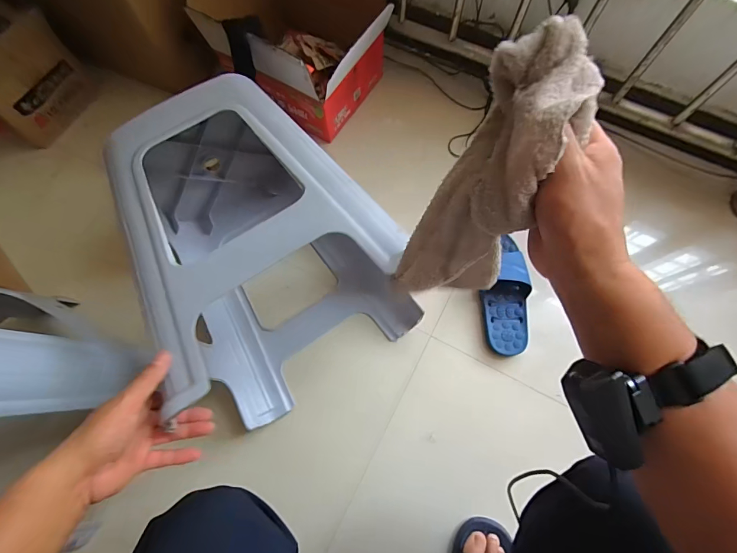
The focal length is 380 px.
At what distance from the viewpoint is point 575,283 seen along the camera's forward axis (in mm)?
273

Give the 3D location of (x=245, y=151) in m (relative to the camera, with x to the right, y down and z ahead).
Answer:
(-0.253, -0.258, 0.775)

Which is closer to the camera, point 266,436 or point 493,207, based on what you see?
point 493,207

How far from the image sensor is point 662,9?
0.73m

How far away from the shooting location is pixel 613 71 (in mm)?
854

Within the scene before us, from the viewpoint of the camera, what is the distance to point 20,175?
0.93 m

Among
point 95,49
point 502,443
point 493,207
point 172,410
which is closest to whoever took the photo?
point 493,207

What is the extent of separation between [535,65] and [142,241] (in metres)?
0.50

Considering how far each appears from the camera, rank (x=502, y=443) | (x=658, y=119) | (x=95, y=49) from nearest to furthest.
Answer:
1. (x=502, y=443)
2. (x=658, y=119)
3. (x=95, y=49)

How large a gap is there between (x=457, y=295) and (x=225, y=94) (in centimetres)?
58.2

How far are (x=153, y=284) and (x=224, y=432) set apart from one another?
37.7 cm

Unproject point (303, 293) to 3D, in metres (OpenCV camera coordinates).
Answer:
(-0.142, 0.038, 0.817)

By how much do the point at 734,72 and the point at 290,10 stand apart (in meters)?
1.06

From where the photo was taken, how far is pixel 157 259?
0.49 m

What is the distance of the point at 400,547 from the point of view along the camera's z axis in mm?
690

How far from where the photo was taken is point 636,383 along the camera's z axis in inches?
9.65

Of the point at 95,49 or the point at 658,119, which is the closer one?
the point at 658,119

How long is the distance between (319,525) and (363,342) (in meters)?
0.34

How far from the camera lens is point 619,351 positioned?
0.854 feet

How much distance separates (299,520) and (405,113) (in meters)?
1.07

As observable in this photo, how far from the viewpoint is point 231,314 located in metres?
0.76

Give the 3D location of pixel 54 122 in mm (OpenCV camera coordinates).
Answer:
(-805, -395, 963)

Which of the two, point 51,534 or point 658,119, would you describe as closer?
point 51,534
